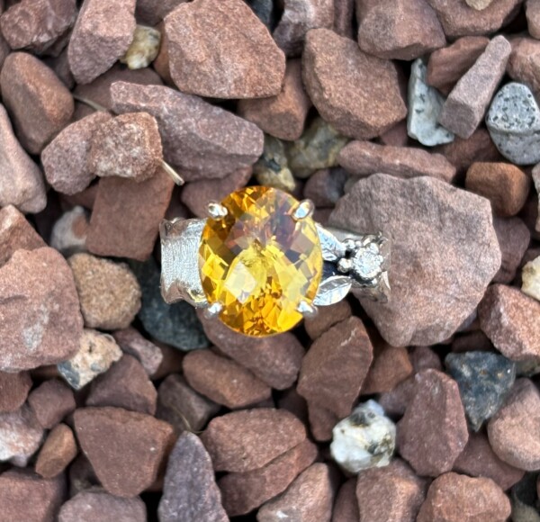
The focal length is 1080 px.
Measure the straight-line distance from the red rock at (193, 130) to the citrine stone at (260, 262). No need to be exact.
2 cm
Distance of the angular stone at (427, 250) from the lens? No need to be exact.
11 cm
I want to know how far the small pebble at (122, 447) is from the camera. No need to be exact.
11 cm
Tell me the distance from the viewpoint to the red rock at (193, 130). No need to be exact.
11 cm
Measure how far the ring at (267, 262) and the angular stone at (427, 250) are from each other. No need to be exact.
2 cm
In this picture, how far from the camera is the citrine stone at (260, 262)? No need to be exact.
10 cm
